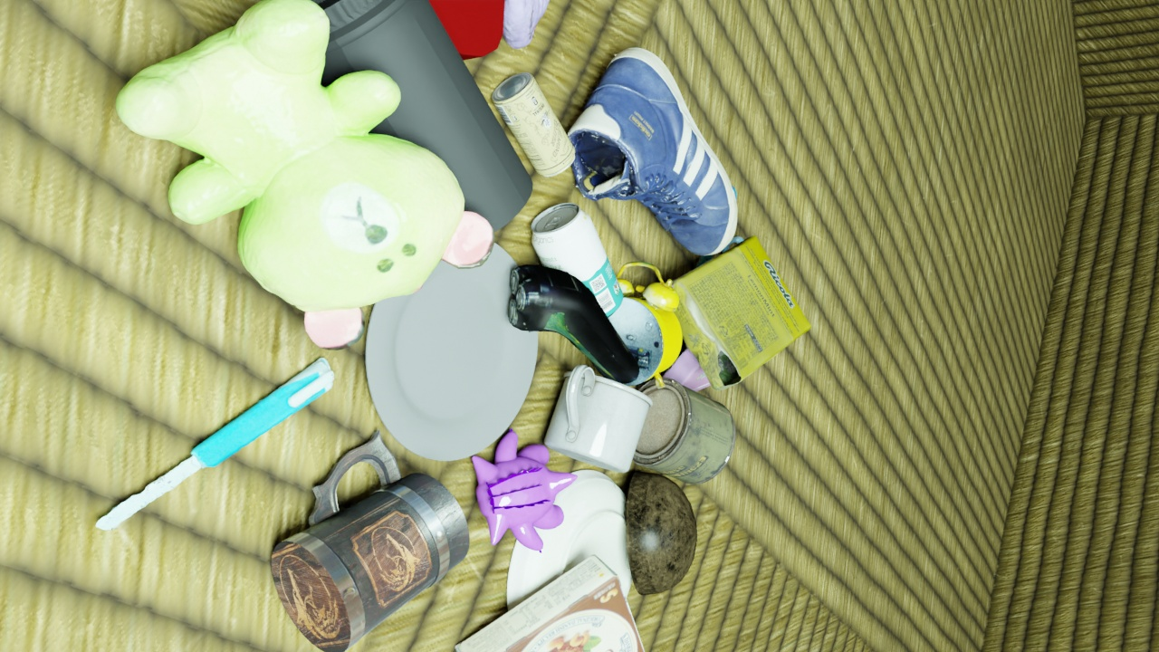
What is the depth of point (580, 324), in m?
0.67
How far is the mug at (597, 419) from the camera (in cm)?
73.0
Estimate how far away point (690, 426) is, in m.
0.79
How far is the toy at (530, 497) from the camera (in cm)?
69.0
